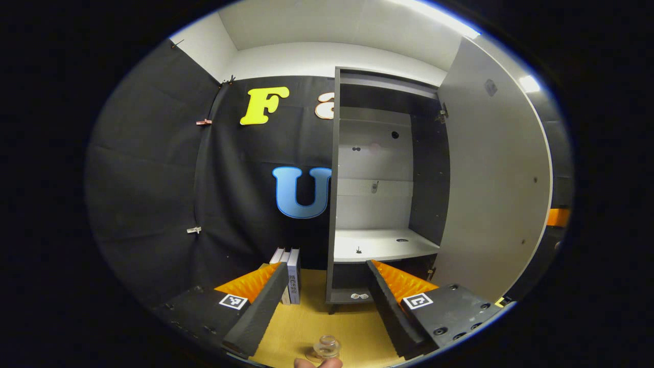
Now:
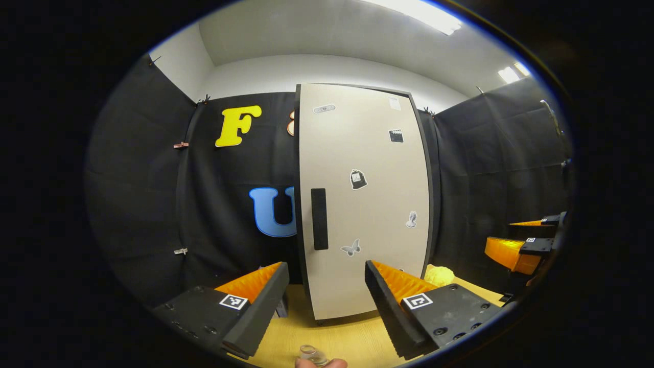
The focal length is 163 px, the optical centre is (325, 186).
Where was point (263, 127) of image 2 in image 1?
[291, 107]
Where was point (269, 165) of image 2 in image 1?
[294, 145]
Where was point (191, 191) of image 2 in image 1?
[211, 168]
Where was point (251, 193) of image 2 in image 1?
[274, 172]
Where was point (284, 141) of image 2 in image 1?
[311, 122]
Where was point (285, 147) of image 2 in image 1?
[312, 128]
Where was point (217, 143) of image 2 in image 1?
[243, 121]
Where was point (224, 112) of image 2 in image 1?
[250, 92]
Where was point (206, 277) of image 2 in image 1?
[217, 258]
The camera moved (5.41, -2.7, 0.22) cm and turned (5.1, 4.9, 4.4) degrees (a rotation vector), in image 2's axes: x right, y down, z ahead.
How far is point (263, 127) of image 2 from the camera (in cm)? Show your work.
In image 1: (291, 107)
Lens distortion: too large to triangulate
Estimated depth ≈ 84.6 cm
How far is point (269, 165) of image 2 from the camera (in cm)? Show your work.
In image 1: (294, 145)
Lens distortion: too large to triangulate
Estimated depth ≈ 82.8 cm
